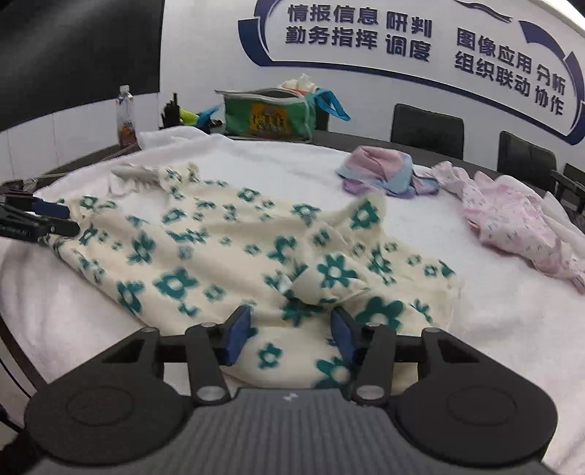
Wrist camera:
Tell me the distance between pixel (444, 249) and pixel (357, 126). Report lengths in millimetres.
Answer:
2503mm
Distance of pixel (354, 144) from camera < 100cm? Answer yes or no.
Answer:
yes
